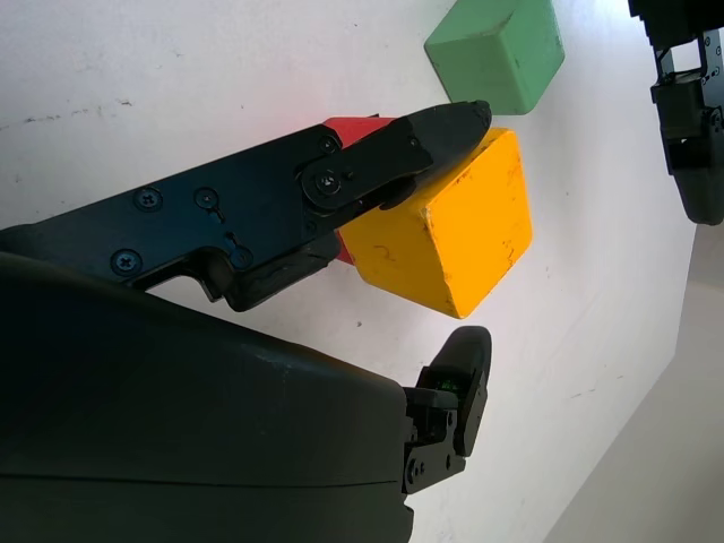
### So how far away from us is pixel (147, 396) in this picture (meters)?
The camera is 0.054 meters from pixel (147, 396).

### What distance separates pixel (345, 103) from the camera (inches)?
8.6 inches.

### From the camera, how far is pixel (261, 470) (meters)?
About 0.066 meters from the camera.

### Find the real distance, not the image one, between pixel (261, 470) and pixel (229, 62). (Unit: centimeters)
16.5 centimeters or so.

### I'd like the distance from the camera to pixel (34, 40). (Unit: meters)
Roughly 0.137 meters from the viewpoint.

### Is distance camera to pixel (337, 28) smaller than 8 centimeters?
No

